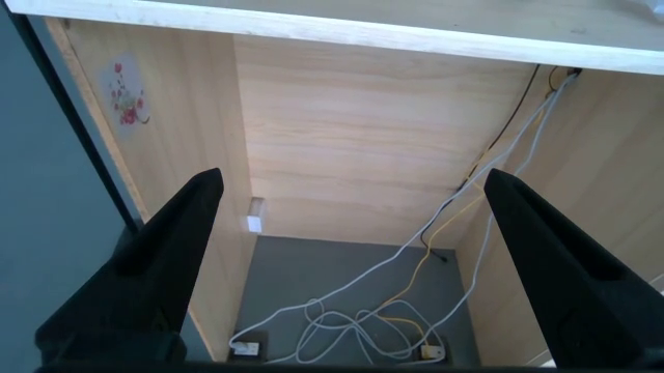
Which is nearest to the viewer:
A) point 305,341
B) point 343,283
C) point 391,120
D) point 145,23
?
point 145,23

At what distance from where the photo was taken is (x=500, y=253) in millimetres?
979

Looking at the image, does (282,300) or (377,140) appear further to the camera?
(282,300)

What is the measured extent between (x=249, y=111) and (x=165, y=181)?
431 millimetres

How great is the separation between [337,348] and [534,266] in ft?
3.354

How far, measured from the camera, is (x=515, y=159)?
0.925 m

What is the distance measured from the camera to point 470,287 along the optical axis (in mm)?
1116

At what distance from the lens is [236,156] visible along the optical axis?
84.2cm

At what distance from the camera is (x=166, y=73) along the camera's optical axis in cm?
45.9

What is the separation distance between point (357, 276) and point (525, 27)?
3.265 ft

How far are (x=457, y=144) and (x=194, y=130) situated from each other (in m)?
0.669

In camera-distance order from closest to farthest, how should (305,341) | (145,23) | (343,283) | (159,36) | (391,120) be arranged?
(145,23) < (159,36) < (391,120) < (305,341) < (343,283)

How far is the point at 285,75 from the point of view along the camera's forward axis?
799 mm

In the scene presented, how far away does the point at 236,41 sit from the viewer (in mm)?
749

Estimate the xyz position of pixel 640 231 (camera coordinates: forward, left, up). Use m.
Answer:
(0.584, -0.511, -0.058)

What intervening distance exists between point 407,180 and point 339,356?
554 mm

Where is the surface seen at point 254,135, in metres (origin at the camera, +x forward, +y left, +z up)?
(0.919, 0.208, 0.161)

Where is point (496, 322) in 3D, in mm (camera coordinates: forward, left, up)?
(975, -455, -353)

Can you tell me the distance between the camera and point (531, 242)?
10.3 centimetres

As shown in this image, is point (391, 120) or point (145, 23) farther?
point (391, 120)

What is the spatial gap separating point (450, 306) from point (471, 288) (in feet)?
0.286

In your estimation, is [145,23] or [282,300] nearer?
[145,23]

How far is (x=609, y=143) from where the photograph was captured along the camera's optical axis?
2.142ft
